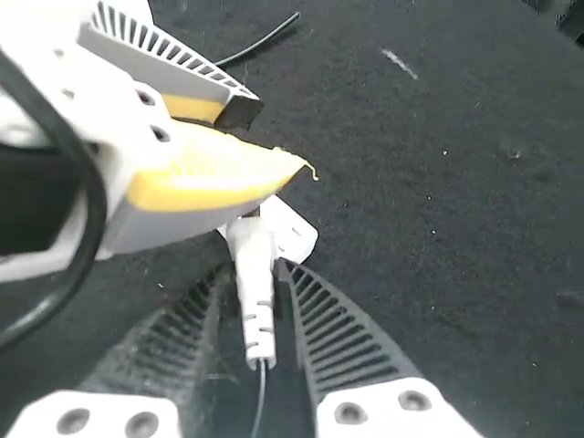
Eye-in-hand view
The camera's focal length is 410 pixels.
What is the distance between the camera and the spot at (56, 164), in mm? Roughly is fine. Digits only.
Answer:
70
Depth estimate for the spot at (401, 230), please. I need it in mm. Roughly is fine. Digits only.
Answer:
235
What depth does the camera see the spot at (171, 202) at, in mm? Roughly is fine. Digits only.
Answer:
84
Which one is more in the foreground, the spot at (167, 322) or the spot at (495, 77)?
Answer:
spot at (167, 322)
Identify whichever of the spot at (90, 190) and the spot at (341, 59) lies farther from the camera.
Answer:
spot at (341, 59)
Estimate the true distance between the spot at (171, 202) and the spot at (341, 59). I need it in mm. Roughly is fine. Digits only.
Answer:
245
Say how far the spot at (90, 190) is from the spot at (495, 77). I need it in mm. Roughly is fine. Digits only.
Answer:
328
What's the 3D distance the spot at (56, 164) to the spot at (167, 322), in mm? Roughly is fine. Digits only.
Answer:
41
